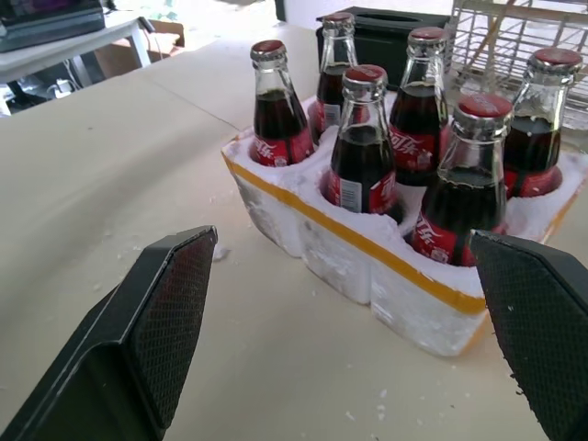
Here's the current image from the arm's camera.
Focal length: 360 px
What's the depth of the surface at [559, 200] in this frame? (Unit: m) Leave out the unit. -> 0.242
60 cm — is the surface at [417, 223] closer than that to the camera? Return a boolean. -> True
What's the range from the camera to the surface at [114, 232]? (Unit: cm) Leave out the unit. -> 42.7
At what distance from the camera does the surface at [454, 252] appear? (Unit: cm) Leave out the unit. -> 21.9
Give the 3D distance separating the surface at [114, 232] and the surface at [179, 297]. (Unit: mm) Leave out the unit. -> 398
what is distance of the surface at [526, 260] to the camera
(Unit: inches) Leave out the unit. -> 3.0
